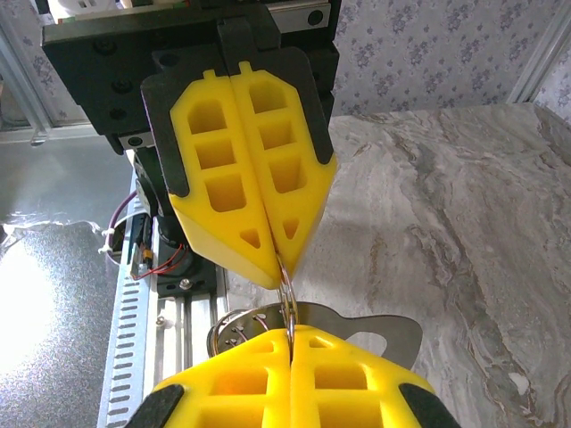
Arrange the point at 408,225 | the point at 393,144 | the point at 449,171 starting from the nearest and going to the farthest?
1. the point at 408,225
2. the point at 449,171
3. the point at 393,144

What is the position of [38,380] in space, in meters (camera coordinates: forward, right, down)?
(0.347, -0.249, 0.167)

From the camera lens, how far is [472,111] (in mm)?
733

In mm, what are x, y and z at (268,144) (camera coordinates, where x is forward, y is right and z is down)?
(108, -5, -22)

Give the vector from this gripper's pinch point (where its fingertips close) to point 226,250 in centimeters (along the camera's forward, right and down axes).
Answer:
(0.7, -1.8, -2.5)

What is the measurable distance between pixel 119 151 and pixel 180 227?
0.919ft

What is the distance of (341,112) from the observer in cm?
76.2

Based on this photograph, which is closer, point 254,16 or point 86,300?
point 254,16

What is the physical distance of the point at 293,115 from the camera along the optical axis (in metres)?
0.11

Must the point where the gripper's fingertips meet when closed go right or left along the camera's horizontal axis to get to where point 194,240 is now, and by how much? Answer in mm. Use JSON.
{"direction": "left", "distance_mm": 30}

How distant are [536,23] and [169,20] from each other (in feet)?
2.85

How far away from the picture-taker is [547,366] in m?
0.37

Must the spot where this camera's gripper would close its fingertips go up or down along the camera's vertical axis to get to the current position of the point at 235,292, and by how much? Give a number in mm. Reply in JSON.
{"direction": "down", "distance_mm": 59}

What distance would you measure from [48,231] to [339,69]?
572 millimetres

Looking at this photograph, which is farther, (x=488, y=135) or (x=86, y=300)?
(x=488, y=135)

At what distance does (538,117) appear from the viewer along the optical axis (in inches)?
28.72

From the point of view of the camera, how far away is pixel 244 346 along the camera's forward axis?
80 millimetres

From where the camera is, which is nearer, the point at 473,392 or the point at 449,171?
the point at 473,392

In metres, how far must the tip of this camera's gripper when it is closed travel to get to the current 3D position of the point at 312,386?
0.03

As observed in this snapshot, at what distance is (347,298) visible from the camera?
42.1 centimetres

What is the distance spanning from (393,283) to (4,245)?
50.7 cm

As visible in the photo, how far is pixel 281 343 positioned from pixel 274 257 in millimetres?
25

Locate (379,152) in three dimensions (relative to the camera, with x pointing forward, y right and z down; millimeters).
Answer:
(620, 165, -110)

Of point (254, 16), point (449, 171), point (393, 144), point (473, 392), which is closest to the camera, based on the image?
point (254, 16)

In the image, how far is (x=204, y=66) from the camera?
0.11 m

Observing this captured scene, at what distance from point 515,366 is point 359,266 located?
198 millimetres

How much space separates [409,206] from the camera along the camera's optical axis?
0.53m
